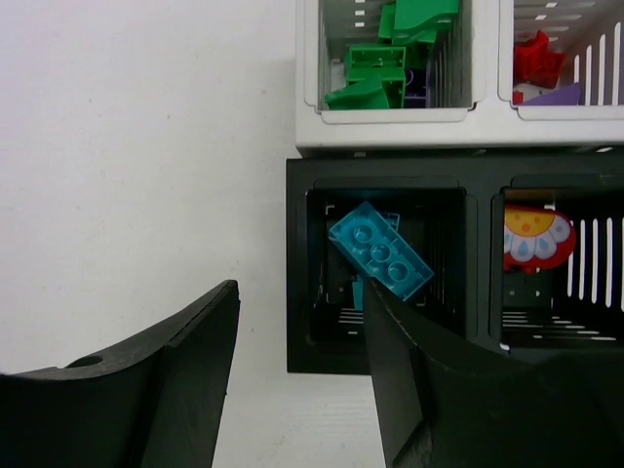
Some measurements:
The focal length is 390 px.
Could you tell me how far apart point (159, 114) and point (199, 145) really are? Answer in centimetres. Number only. 4.6
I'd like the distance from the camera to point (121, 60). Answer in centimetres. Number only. 33.5
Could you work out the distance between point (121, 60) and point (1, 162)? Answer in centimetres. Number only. 14.6
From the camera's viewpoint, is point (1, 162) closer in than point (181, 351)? no
